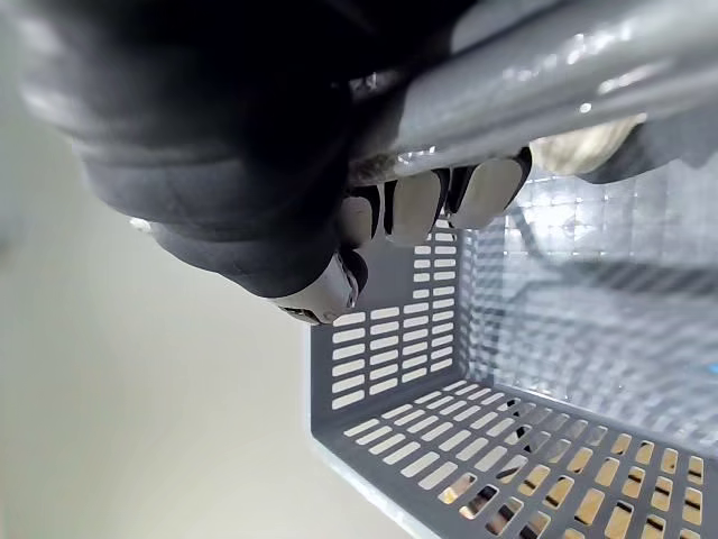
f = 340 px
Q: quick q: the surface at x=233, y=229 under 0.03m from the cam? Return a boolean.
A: false
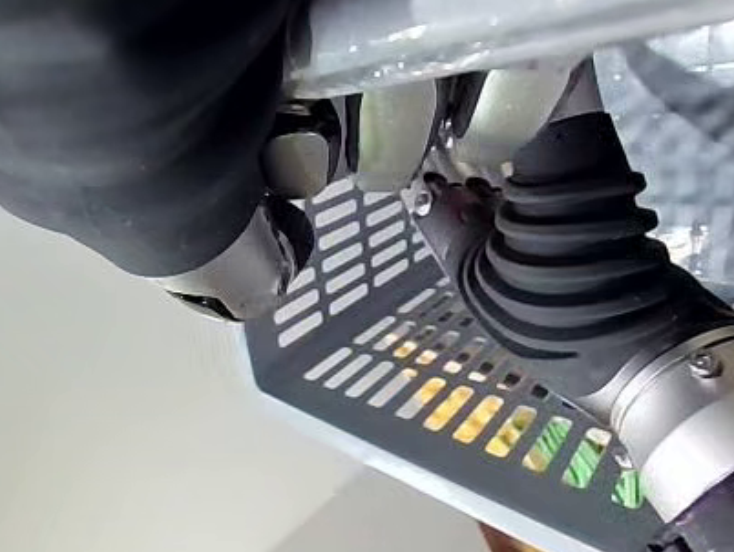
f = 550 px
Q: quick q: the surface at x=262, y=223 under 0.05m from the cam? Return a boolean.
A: false
